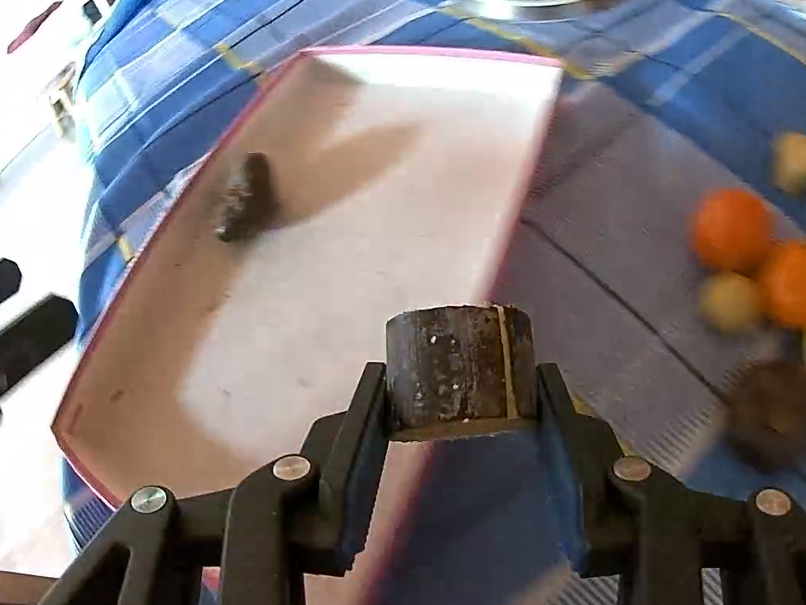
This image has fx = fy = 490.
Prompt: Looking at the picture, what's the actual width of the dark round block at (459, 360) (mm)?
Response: 35 mm

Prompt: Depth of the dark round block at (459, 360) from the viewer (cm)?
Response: 10 cm

